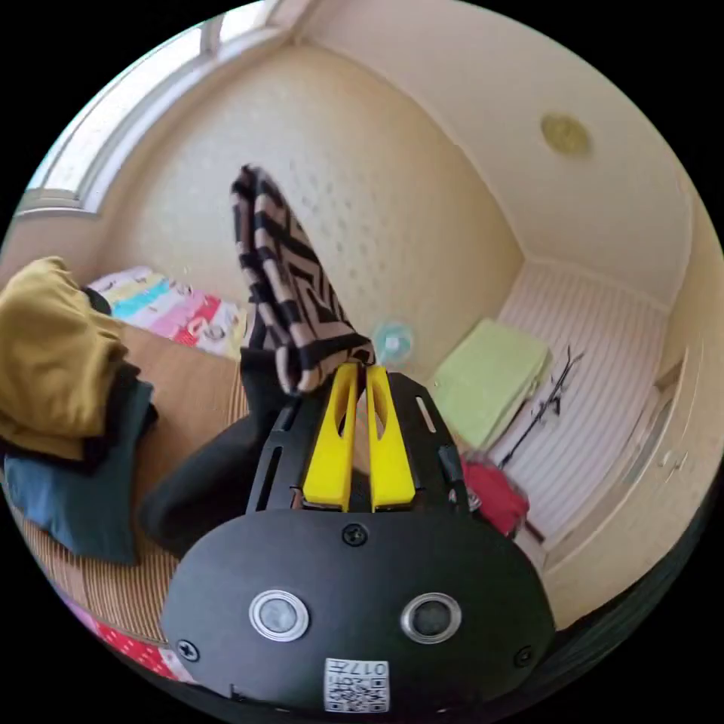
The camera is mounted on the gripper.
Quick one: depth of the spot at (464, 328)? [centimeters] 304.4 cm
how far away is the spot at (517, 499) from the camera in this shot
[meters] 0.786 m
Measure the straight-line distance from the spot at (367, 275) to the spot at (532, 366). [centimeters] 238.1 cm
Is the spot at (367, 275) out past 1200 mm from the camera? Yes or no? Yes
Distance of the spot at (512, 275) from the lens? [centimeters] 303.5 cm
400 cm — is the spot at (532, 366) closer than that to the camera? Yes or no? Yes
